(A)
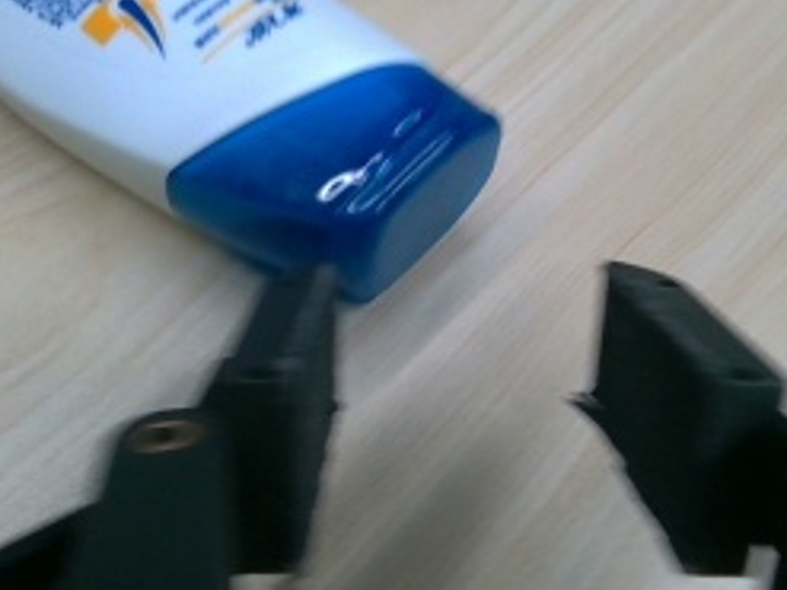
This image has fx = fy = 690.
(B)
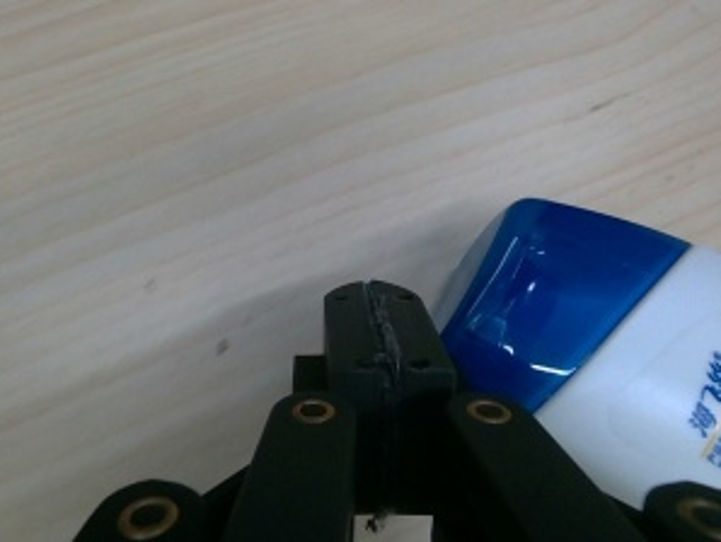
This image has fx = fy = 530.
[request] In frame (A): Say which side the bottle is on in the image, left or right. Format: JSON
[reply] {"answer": "left"}
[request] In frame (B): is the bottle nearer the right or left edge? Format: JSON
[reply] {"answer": "right"}
